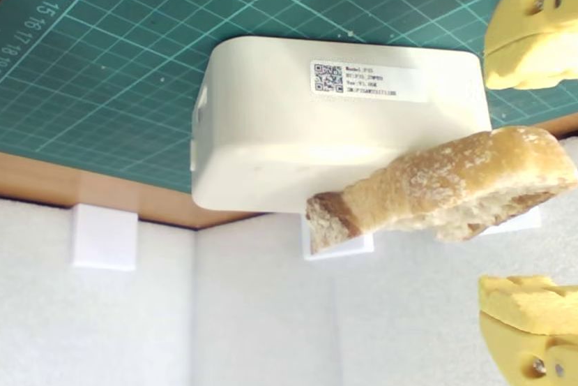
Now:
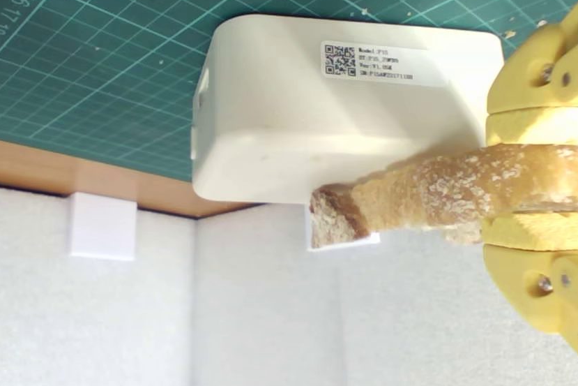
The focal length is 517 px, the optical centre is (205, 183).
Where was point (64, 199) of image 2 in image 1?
[67, 210]
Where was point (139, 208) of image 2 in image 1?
[140, 219]
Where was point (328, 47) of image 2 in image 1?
[317, 66]
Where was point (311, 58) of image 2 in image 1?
[301, 76]
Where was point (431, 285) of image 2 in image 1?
[423, 291]
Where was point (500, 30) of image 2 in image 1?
[478, 49]
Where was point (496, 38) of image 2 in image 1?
[475, 56]
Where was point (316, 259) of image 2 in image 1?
[312, 267]
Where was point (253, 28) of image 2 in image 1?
[248, 48]
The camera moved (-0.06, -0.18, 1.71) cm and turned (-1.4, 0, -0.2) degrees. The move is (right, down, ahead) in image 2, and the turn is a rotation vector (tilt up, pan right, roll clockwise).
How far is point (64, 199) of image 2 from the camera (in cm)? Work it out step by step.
Match in image 1: (67, 210)
Lens distortion: small
Corrected for the turn = (67, 210) rotated by (1.4, 0, 0.2) degrees = (67, 197)
Disparity in x = 67 - 64 = 3 px, too small to triangulate
Depth ≈ 57.0 cm
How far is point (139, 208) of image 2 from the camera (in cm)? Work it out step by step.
Match in image 1: (140, 219)
Lens distortion: small
Corrected for the turn = (140, 219) rotated by (1.4, 0, 0.2) degrees = (140, 206)
Disparity in y = 206 - 208 = -2 px, too small to triangulate
Depth ≈ 63.2 cm
